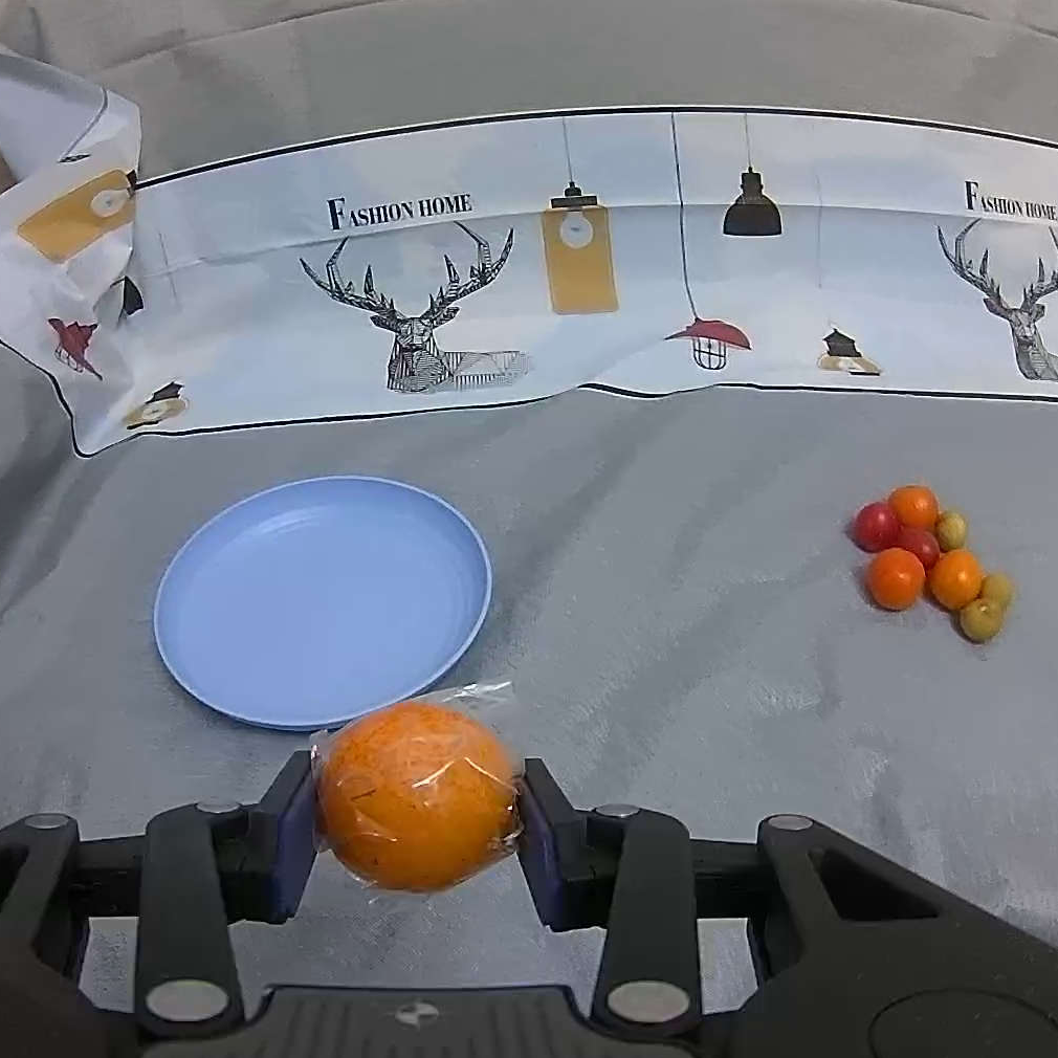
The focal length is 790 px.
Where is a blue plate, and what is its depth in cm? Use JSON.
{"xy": [321, 601], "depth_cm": 46.7}
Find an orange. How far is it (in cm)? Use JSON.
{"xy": [414, 786], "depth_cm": 12.3}
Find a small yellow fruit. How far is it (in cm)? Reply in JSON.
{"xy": [949, 530], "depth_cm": 43.4}
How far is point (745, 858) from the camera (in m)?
0.088
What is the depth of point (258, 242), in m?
0.667
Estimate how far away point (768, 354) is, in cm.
60.4
